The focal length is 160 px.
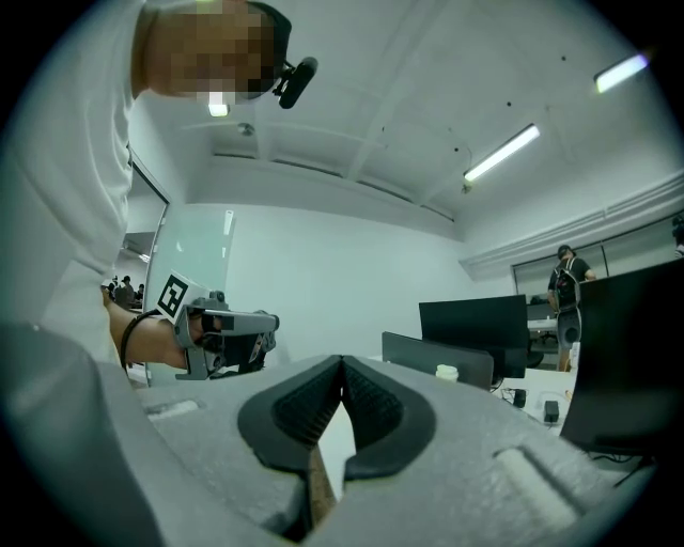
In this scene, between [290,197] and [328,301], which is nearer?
[328,301]

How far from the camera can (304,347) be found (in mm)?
1806

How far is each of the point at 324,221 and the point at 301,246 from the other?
51.3 cm

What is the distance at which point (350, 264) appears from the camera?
2.223 metres

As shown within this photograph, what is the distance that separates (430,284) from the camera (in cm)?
262.4

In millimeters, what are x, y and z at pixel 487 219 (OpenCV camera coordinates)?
(3032, -1144, 2646)

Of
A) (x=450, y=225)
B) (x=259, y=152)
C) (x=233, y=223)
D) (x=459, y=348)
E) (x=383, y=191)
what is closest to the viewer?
(x=459, y=348)

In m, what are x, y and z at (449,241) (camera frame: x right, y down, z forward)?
(2.275, -0.686, 3.103)

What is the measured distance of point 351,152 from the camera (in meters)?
2.305

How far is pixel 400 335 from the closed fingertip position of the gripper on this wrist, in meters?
1.035

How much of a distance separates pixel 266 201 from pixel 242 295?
1.382 meters

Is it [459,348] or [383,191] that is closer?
[459,348]

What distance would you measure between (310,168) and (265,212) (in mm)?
1242

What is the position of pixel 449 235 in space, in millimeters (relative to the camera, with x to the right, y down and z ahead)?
(2472, -897, 3355)

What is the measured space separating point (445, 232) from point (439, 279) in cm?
133.6

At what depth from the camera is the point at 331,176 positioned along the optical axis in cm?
254.2

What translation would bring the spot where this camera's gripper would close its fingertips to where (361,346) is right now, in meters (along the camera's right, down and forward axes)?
(0.239, 0.917, 1.917)

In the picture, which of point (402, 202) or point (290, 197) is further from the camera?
point (402, 202)

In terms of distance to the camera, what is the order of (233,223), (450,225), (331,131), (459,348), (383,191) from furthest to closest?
1. (450,225)
2. (383,191)
3. (233,223)
4. (331,131)
5. (459,348)

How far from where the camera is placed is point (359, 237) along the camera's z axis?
237.6 centimetres

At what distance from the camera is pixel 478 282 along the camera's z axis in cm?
303.9

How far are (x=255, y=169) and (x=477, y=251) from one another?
4.616 m

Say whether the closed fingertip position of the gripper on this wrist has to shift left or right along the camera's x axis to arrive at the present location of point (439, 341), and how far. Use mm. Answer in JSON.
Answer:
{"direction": "right", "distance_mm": 589}

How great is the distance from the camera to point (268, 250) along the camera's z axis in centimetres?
191.3

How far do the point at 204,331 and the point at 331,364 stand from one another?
0.224 meters

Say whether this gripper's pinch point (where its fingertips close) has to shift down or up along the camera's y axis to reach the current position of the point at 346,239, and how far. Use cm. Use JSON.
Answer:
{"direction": "up", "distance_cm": 54.1}

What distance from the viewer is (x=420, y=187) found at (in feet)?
9.665
